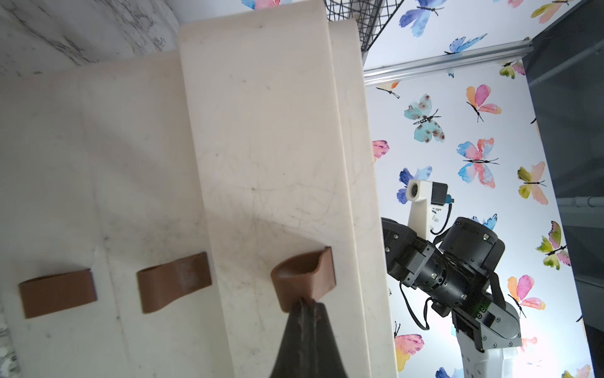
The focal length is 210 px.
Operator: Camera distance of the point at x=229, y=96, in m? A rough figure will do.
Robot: About 0.10 m.
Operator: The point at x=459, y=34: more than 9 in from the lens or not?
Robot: yes
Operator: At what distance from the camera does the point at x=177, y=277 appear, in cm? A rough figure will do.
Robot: Depth: 11 cm.
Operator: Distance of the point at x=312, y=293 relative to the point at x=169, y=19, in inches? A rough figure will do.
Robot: 20 in or so.
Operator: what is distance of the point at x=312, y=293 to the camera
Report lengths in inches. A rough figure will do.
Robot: Its depth is about 4 in.
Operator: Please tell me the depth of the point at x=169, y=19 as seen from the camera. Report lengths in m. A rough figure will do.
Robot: About 0.39 m from the camera.
